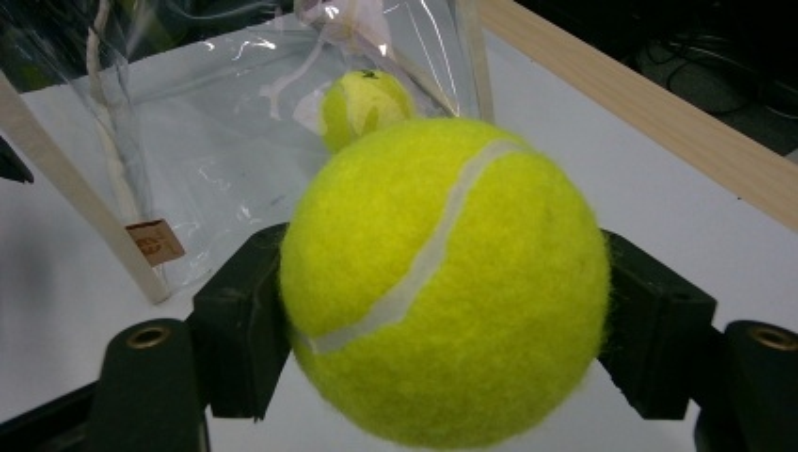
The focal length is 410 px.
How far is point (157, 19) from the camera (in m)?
0.325
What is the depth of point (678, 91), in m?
1.360
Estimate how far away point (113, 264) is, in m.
0.253
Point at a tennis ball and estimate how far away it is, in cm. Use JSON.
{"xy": [445, 266], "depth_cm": 6.0}
